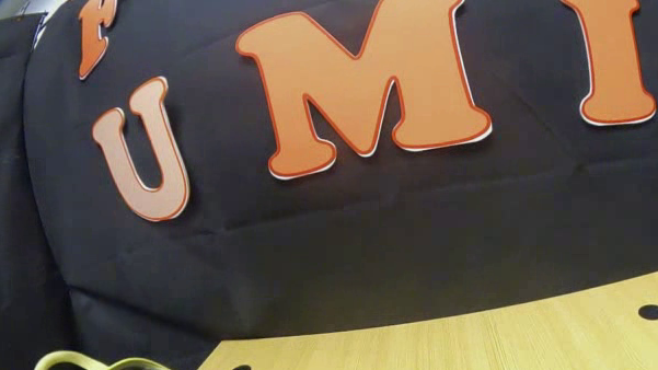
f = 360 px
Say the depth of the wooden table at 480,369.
Around 44.0cm.
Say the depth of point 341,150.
Around 56.9cm.
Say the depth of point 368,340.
Around 63.4cm.
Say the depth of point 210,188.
Around 64.7cm.
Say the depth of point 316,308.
Around 69.1cm.
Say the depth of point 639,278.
Around 48.7cm.
